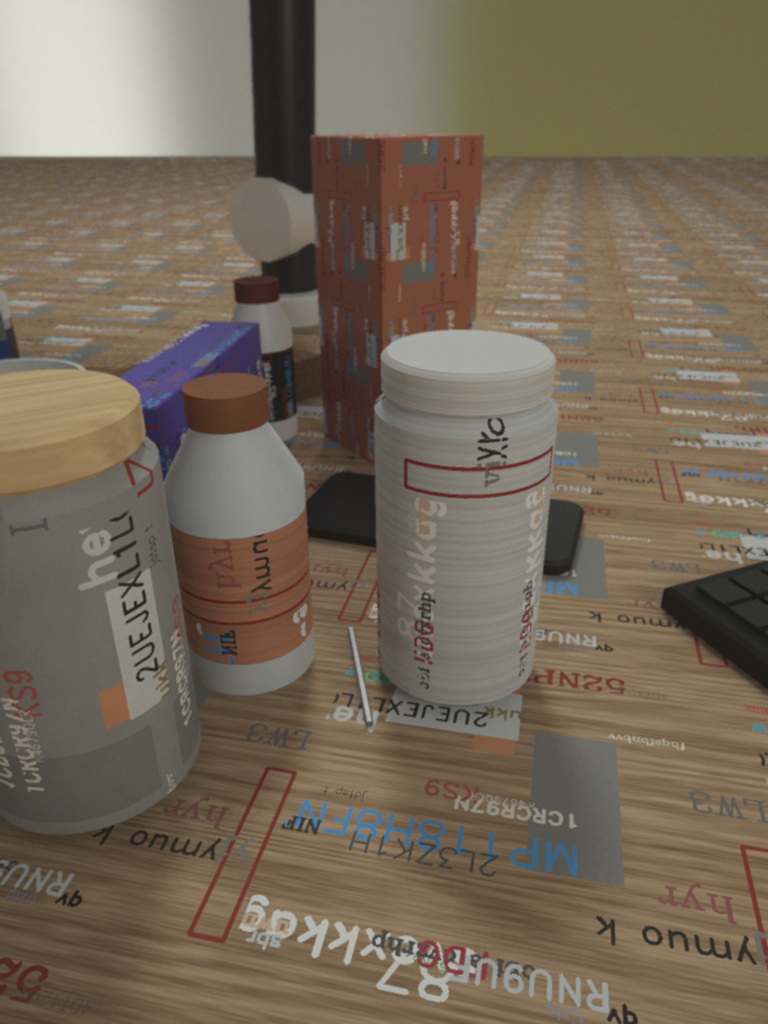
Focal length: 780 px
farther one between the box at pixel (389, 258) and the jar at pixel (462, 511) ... the box
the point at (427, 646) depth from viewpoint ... 28.5 cm
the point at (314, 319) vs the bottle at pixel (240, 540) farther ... the point at (314, 319)
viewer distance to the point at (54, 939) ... 21.8 cm
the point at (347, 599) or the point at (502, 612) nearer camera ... the point at (502, 612)
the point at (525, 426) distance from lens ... 25.0 cm
